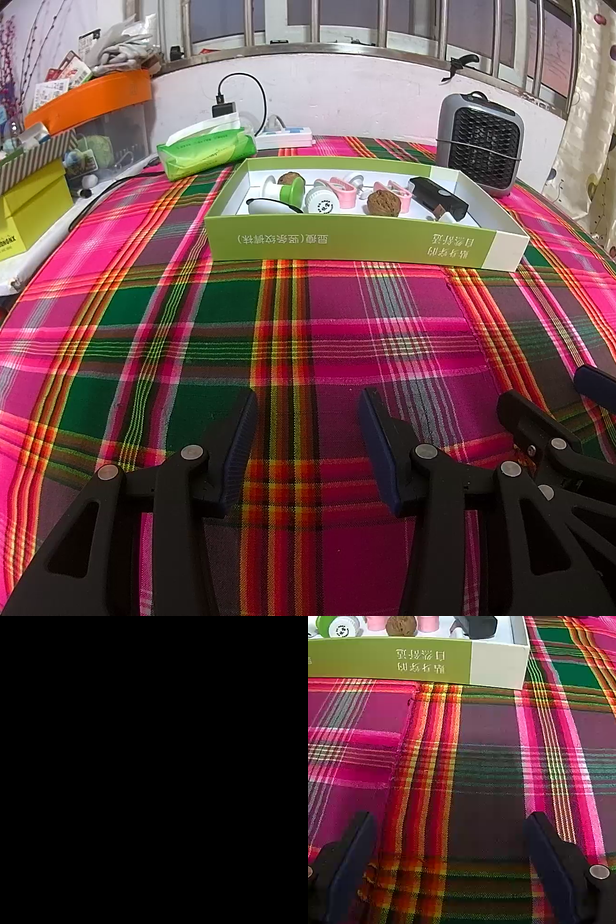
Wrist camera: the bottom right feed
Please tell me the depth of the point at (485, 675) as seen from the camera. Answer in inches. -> Its depth is about 7.1 inches.
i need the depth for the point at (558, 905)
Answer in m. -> Roughly 0.077 metres.
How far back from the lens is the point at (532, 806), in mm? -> Around 134 millimetres.
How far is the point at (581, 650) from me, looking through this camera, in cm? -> About 23.5 centimetres.
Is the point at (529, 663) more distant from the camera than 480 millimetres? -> No.
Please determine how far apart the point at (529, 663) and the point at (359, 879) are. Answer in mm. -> Looks like 200 millimetres.
